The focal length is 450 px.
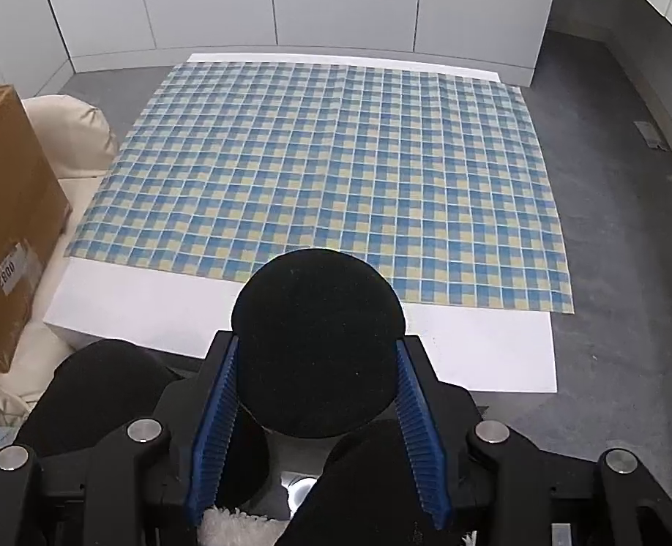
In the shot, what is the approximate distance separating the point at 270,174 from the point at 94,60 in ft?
4.83

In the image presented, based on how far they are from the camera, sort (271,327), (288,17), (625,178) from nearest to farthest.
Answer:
1. (271,327)
2. (625,178)
3. (288,17)

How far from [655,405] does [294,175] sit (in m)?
0.93

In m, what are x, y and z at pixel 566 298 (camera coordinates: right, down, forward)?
(0.254, 0.033, 0.454)

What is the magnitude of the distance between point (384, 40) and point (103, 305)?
4.206 feet

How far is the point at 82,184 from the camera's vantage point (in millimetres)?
609

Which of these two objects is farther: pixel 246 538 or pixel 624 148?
pixel 624 148

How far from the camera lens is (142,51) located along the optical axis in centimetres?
145.4

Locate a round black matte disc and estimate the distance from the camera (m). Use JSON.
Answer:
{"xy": [316, 343], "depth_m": 0.121}

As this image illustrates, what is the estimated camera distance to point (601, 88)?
1.45 meters

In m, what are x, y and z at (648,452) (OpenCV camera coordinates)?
(0.678, 0.405, 0.758)

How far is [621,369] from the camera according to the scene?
86.6 centimetres

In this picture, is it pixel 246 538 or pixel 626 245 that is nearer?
pixel 246 538

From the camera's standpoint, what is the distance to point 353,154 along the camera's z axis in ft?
1.87

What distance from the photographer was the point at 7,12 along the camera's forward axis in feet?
3.46

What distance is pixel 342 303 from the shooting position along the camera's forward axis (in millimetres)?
124

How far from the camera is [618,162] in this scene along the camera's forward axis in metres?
1.22

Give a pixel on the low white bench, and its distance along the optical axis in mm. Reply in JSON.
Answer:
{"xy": [494, 347], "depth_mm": 426}
